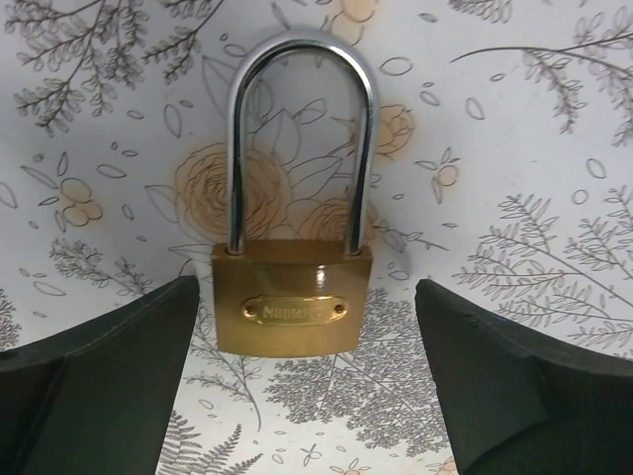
[INFO] point-to-point distance pixel column 431, row 58–the steel shackle seen at column 301, row 119: 4.4 cm
[INFO] range to the padlock seen at column 293, row 309: 14.0 cm
[INFO] distance camera to the steel shackle seen at column 301, row 119: 12.4 cm
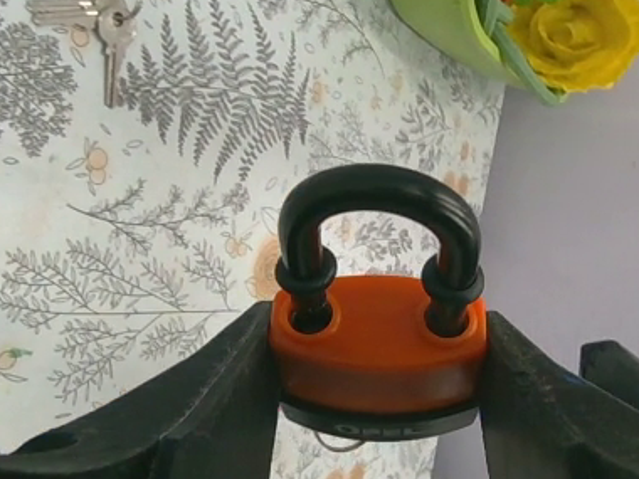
[INFO] point-to-point distance pixel column 634, row 54–the orange padlock seen at column 377, row 345: 48.3 cm
[INFO] range to the orange padlock seen at column 377, row 345: 12.2 cm
[INFO] distance camera to pixel column 56, row 29: 28.0 cm
